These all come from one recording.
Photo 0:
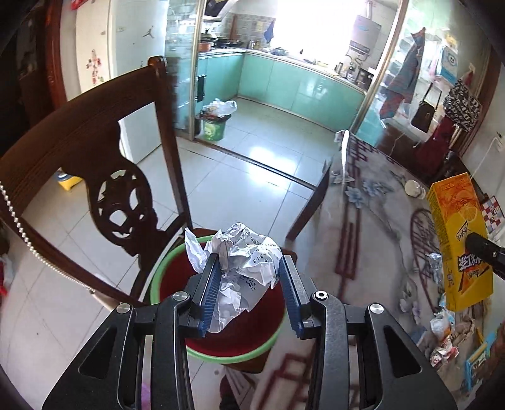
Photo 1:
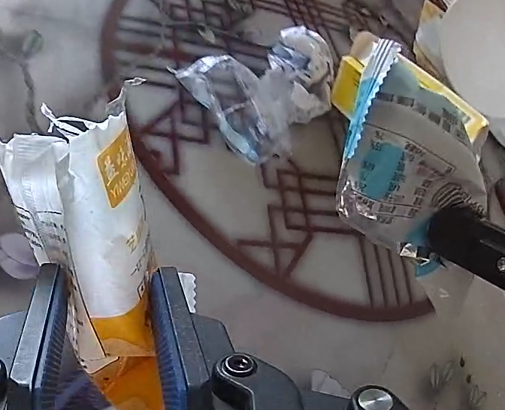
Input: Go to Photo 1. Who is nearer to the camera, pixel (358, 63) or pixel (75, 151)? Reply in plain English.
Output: Pixel (75, 151) is closer.
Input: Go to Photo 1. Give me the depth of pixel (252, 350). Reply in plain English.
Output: I'd say 11 in.
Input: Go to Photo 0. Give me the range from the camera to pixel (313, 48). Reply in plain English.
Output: It's 79 in away.
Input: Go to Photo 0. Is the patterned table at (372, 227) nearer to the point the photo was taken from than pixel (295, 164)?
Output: yes
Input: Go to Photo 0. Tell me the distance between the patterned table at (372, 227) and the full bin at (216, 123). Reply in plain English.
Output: That's roughly 61 in.
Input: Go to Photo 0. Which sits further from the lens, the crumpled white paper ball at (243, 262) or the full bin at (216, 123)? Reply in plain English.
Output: That's the full bin.
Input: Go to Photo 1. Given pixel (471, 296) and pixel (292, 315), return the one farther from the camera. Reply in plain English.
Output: Pixel (471, 296) is farther.
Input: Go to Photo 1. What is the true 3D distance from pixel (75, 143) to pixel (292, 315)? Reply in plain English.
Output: That's roughly 9 in.
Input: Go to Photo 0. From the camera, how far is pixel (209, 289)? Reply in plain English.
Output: That's 3 in.
